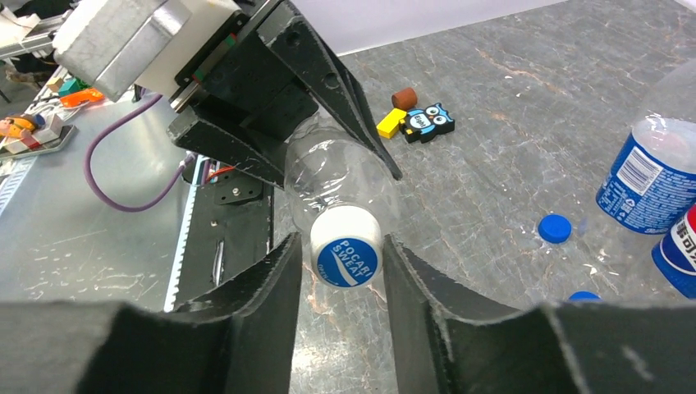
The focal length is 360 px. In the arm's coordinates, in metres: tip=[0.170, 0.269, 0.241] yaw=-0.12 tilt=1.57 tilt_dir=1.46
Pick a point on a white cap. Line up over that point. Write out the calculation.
White cap: pixel (346, 240)
Where the gripper would land: (386, 373)
Offset right in the image ≈ 0.004 m
Offset up in the image ≈ -0.008 m (measured parallel to the ground, though from here the point appears above the landing spot)
Image right, in the arm's axes = (cos(yaw), sin(yaw)) = (cos(-0.12), sin(-0.12)) = (0.993, -0.120)
Image up, in the arm's axes = (-sin(yaw), cos(yaw)) = (0.120, 0.993)
Move = offset right · image right + offset up · image up = 0.004 · (0.993, -0.120) + (-0.008) · (0.120, 0.993) = (0.003, -0.008) m
New position = tip + move = (0.170, 0.269) + (0.003, -0.008) = (0.173, 0.261) m
Length of the move = √(0.003² + (-0.008)²) = 0.009 m
Lined up to begin with (within 0.02 m)? 0.009 < 0.02, so yes
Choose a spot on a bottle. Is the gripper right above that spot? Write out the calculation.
Bottle: pixel (339, 180)
Where the gripper would land: (386, 373)
Offset right in the image ≈ -0.002 m
Offset up in the image ≈ 0.032 m
Image right, in the arm's axes = (cos(yaw), sin(yaw)) = (cos(-0.12), sin(-0.12)) = (0.993, -0.120)
Image up, in the arm's axes = (-sin(yaw), cos(yaw)) = (0.120, 0.993)
Move = offset right · image right + offset up · image up = -0.002 · (0.993, -0.120) + 0.032 · (0.120, 0.993) = (0.002, 0.032) m
New position = tip + move = (0.170, 0.269) + (0.002, 0.032) = (0.172, 0.301) m
Length of the move = √(0.002² + 0.032²) = 0.032 m
Lined up (within 0.02 m)? 0.032 ≥ 0.02, so no
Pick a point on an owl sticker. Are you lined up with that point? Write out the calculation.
Owl sticker: pixel (428, 122)
Where the gripper would land: (386, 373)
Offset right in the image ≈ 0.082 m
Offset up in the image ≈ 0.315 m
Image right, in the arm's axes = (cos(yaw), sin(yaw)) = (cos(-0.12), sin(-0.12)) = (0.993, -0.120)
Image up, in the arm's axes = (-sin(yaw), cos(yaw)) = (0.120, 0.993)
Move = offset right · image right + offset up · image up = 0.082 · (0.993, -0.120) + 0.315 · (0.120, 0.993) = (0.119, 0.303) m
New position = tip + move = (0.170, 0.269) + (0.119, 0.303) = (0.289, 0.572) m
Length of the move = √(0.119² + 0.303²) = 0.326 m
Lined up (within 0.02 m)? 0.326 ≥ 0.02, so no
